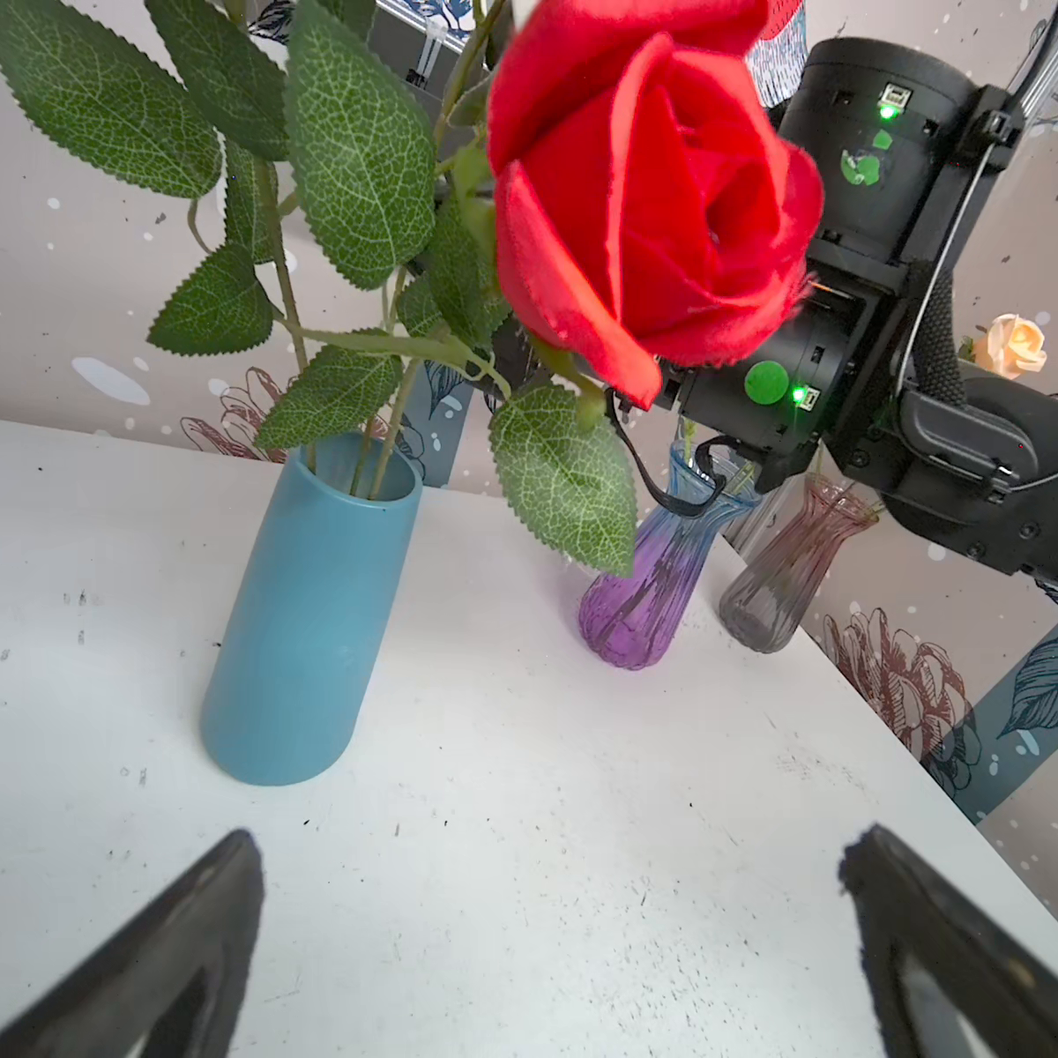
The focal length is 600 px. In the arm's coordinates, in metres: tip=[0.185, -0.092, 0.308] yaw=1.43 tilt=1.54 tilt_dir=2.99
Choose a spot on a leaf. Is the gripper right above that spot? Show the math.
Leaf: at (354, 115)
Where the gripper would land: below the picture
Error right in the picture ≈ -0.095 m
Error up in the picture ≈ 0.160 m
Picture right, in the arm's axes = (cos(yaw), sin(yaw)) = (cos(1.43), sin(1.43)) = (0.140, 0.990)
Picture up, in the arm's axes = (-sin(yaw), cos(yaw)) = (-0.990, 0.140)
Move = error right × picture right + error up × picture up = -0.095 × (0.140, 0.990) + 0.160 × (-0.990, 0.140) = (-0.172, -0.072) m
Target = tip + move = (0.185, -0.092) + (-0.172, -0.072) = (0.013, -0.164) m
Length of the move = √((-0.172)² + (-0.072)²) = 0.186 m
Lined up (within 0.02 m)? 0.186 ≥ 0.02, so no
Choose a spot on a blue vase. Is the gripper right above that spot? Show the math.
Blue vase: at (307, 622)
Where the gripper would land: below the picture
Error right in the picture ≈ -0.075 m
Error up in the picture ≈ 0.208 m
Picture right, in the arm's axes = (cos(yaw), sin(yaw)) = (cos(1.43), sin(1.43)) = (0.140, 0.990)
Picture up, in the arm's axes = (-sin(yaw), cos(yaw)) = (-0.990, 0.140)
Move = error right × picture right + error up × picture up = -0.075 × (0.140, 0.990) + 0.208 × (-0.990, 0.140) = (-0.216, -0.045) m
Target = tip + move = (0.185, -0.092) + (-0.216, -0.045) = (-0.031, -0.137) m
Length of the move = √((-0.216)² + (-0.045)²) = 0.221 m
Lined up (within 0.02 m)? 0.221 ≥ 0.02, so no
